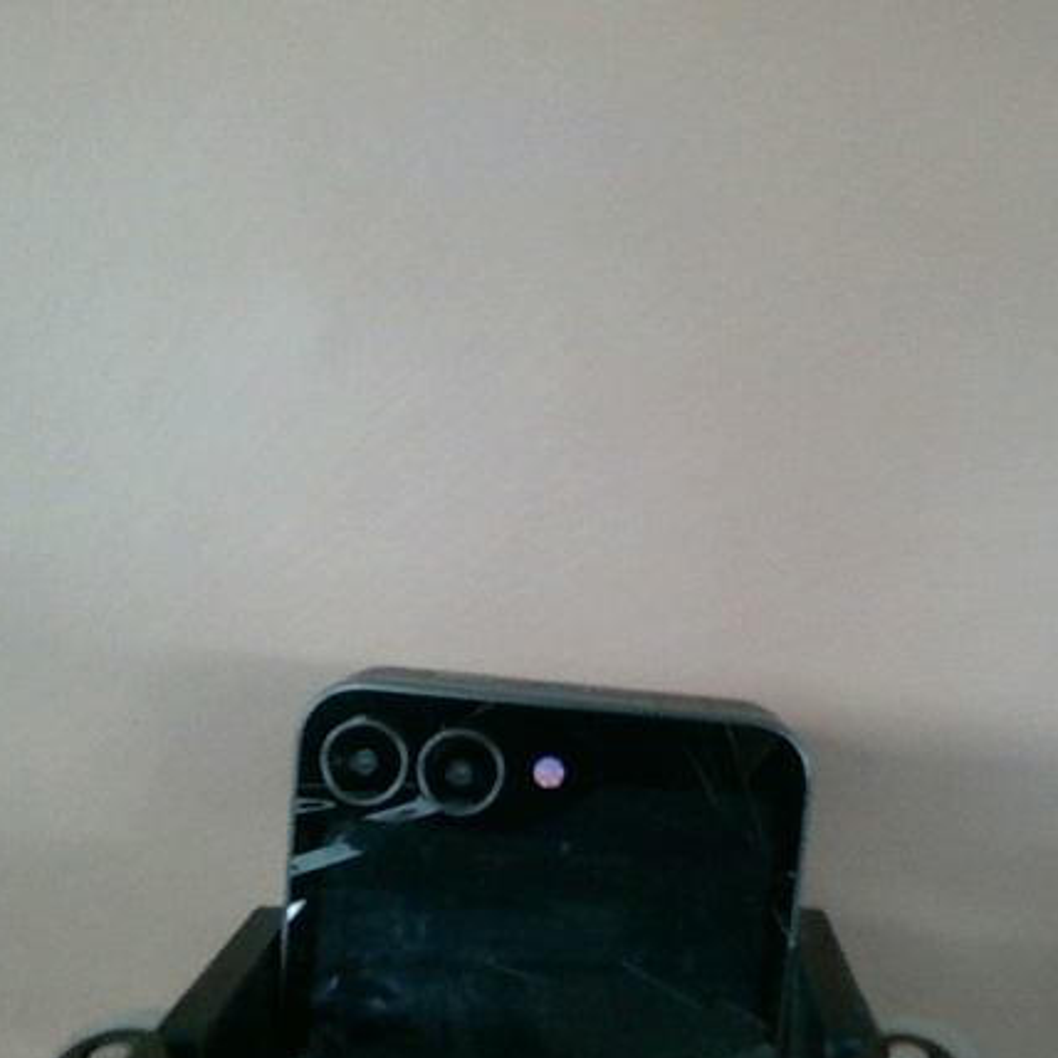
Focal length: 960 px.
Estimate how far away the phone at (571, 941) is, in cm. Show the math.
True size ~ 7.3 cm
Edges: (288, 924), (789, 955)
Size in pixels = sqrt((789 - 288)**2 + (955 - 924)**2) = 502 px
Distance = focal length * true size / size in pixels = 960 * 7.3 / 502 = 14.0 cm
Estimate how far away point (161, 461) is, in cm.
20.3
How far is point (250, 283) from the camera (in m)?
0.20
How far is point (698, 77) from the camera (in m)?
0.21
